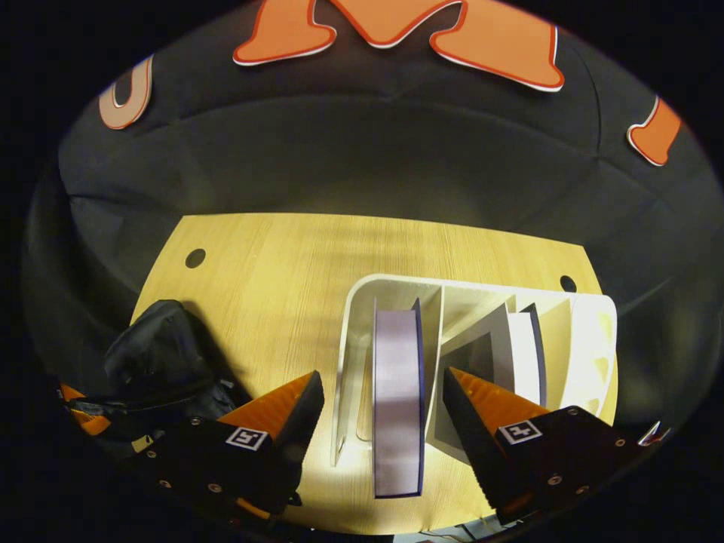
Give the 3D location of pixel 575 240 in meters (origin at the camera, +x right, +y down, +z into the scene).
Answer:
(0.511, -0.092, 0.410)

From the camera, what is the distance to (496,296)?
218 millimetres

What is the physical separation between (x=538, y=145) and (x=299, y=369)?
49.6 centimetres

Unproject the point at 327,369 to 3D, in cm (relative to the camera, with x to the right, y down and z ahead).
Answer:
(-5.2, 16.1, 32.7)

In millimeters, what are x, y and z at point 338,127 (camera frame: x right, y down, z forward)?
(-33, -214, 265)

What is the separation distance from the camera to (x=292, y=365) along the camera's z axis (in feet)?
1.08

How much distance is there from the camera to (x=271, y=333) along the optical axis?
0.36 m

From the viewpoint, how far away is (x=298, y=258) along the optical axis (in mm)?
439

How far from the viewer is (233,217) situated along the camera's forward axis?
507 millimetres

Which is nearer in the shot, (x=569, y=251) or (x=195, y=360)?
(x=195, y=360)

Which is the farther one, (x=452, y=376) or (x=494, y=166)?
(x=494, y=166)

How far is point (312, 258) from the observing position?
1.440 feet

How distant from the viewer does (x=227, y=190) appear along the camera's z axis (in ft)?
1.38

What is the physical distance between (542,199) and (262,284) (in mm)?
527

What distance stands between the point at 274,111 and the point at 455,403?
0.39 m

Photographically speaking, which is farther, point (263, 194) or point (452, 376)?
point (263, 194)

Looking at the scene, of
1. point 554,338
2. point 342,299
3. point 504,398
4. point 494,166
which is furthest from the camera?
point 342,299

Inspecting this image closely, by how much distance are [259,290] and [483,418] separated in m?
0.40

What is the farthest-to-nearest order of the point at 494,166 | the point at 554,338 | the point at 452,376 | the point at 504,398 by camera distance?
the point at 494,166 > the point at 554,338 > the point at 452,376 > the point at 504,398

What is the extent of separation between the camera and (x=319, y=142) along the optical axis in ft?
0.97

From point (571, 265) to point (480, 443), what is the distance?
1.907 ft

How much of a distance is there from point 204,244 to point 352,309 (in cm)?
44.3

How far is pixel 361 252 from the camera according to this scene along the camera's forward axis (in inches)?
17.44
